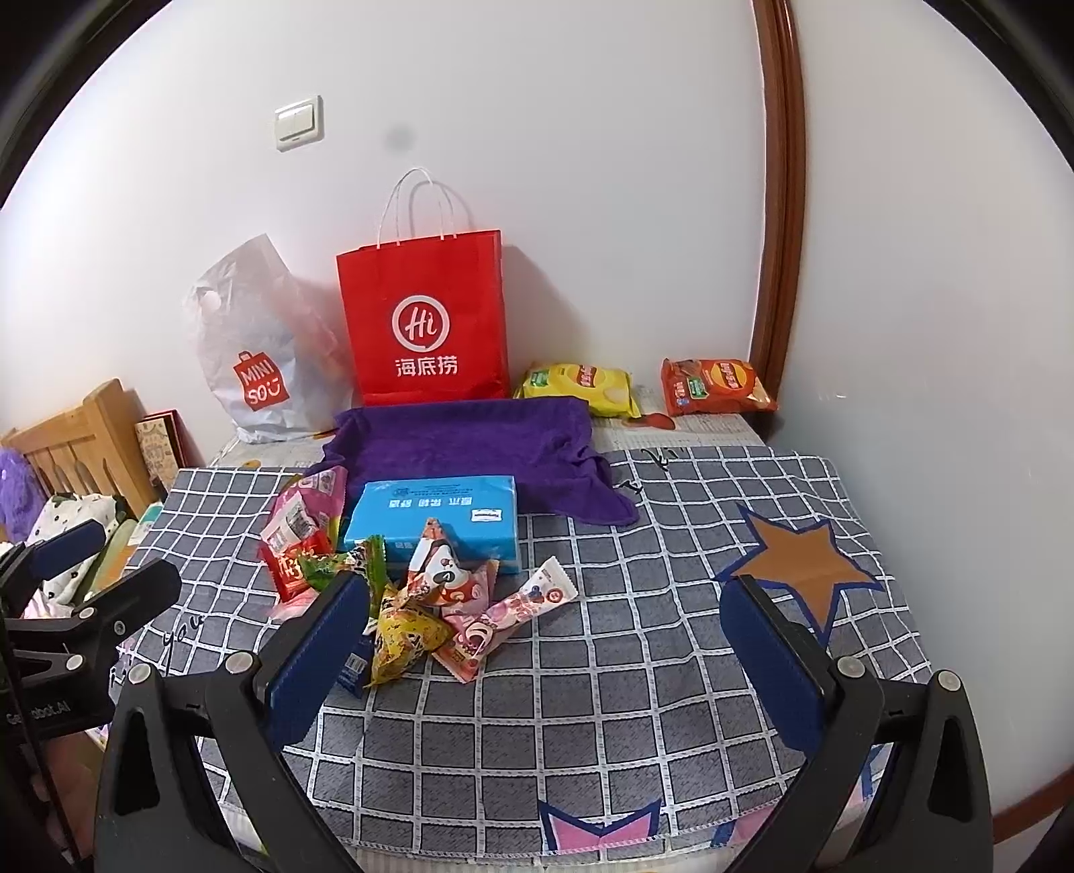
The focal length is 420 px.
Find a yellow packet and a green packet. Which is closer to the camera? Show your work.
Yellow packet: pixel (605, 389), depth: about 62.4 cm
Green packet: pixel (363, 559), depth: about 30.5 cm
Comparison: 30.5 < 62.4
Answer: green packet
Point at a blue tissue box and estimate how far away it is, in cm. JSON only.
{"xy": [471, 508], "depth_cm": 36.0}
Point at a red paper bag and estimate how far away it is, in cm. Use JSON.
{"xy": [423, 304], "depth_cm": 52.6}
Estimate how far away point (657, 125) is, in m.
0.478
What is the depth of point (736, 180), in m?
0.530
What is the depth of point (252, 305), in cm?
44.0
